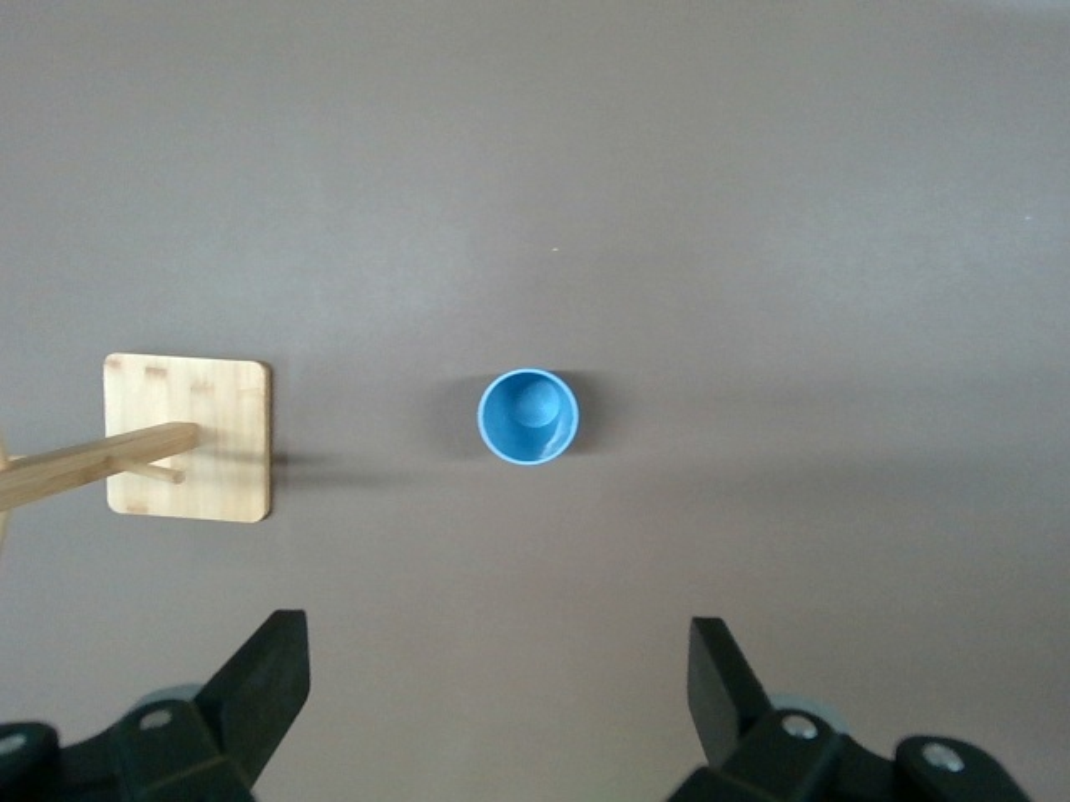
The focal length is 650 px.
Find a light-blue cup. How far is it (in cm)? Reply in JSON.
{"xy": [529, 410], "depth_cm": 60.7}
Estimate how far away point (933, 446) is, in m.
0.610
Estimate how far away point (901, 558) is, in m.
0.623
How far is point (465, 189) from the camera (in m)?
0.598
